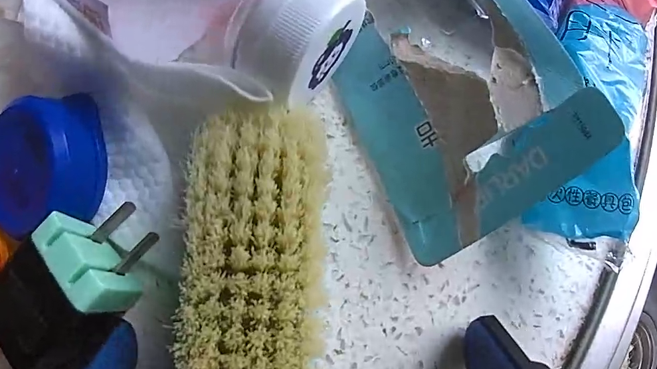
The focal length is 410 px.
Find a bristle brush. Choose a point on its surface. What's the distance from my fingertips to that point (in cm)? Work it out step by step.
Where the fingertips would meet: at (304, 319), depth ≈ 12.9 cm
Bristle brush: at (248, 277), depth ≈ 9.3 cm
Forward = object depth - fingertip depth = 9.3 - 12.9 = -3.6 cm
Right of the fingertips ≈ -1.3 cm
Down from the fingertips ≈ -2.0 cm
Straight-line distance = sqrt(forward^2 + right^2 + down^2) = sqrt((-3.6)^2 + (-1.3)^2 + (-2.0)^2) = 4.3 cm
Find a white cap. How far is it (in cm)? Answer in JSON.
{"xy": [301, 30], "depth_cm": 9.1}
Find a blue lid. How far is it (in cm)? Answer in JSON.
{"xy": [43, 162], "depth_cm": 9.6}
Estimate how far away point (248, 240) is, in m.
0.094
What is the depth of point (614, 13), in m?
0.118
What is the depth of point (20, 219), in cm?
9.8
